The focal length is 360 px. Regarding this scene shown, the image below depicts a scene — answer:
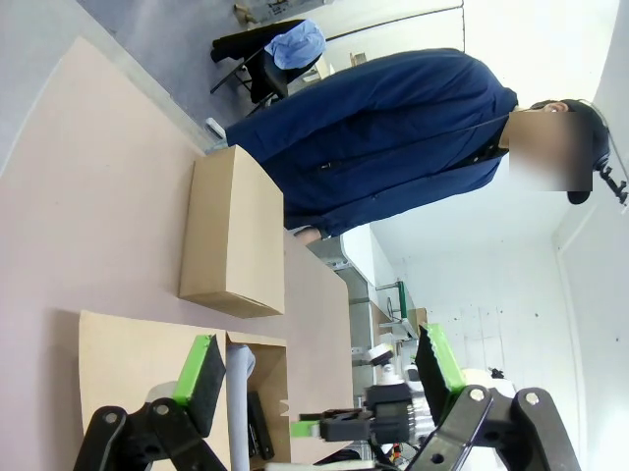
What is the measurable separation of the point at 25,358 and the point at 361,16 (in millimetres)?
2839

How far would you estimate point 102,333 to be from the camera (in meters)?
0.303

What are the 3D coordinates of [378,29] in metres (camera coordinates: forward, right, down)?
(2.403, 0.502, -1.642)

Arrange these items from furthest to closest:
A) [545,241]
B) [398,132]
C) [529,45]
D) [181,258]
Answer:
[545,241], [529,45], [398,132], [181,258]

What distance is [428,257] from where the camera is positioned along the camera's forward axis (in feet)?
13.727

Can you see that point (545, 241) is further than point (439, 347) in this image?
Yes

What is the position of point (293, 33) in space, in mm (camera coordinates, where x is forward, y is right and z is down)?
(1925, -128, -1269)

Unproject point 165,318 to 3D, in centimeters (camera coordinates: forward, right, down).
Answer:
(45.7, -20.6, 10.8)

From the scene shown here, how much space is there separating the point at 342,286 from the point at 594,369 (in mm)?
3078

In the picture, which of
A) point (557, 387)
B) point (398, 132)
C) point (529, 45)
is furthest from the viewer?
point (557, 387)

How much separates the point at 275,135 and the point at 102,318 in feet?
1.966

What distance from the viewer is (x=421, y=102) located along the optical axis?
0.733 meters

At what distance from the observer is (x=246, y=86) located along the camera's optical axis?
8.614ft

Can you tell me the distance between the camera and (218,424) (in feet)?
1.277

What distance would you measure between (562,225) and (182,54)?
410.2 cm

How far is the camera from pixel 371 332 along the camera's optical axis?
2299 mm

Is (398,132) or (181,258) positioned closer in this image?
(181,258)

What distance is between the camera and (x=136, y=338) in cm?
33.4

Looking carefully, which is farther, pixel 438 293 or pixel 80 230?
pixel 438 293

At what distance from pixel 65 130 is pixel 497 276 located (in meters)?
4.145

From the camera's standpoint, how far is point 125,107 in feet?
1.424

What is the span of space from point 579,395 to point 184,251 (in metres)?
3.802

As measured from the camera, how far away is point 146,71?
156.5cm
